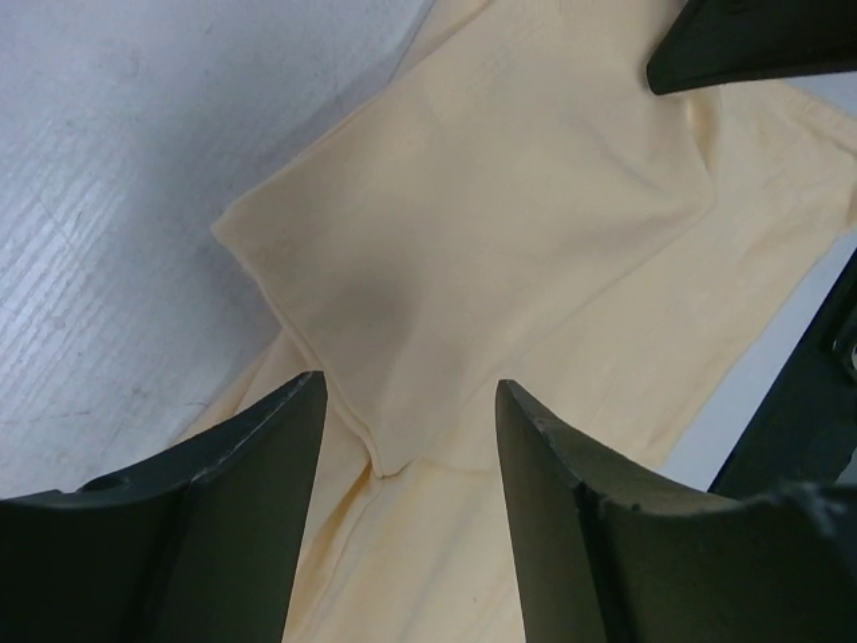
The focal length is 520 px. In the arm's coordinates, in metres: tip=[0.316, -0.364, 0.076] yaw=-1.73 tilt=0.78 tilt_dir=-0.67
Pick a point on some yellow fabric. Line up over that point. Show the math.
Yellow fabric: at (584, 237)
Going straight down, the gripper lands at: (356, 347)
Gap right in the picture ~ 0.094 m
Gap up in the picture ~ 0.039 m
Picture right, in the arm's axes = (cos(yaw), sin(yaw)) = (cos(-1.73), sin(-1.73)) = (-0.159, -0.987)
Picture up, in the arm's axes = (-sin(yaw), cos(yaw)) = (0.987, -0.159)
Move = gap right * picture right + gap up * picture up = 0.094 * (-0.159, -0.987) + 0.039 * (0.987, -0.159) = (0.024, -0.099) m
Target = tip + move = (0.316, -0.364) + (0.024, -0.099) = (0.340, -0.463) m
Length of the move = sqrt(0.024**2 + (-0.099)**2) = 0.102 m
Lined up before the move (within 0.02 m)? 0.102 >= 0.02, so no
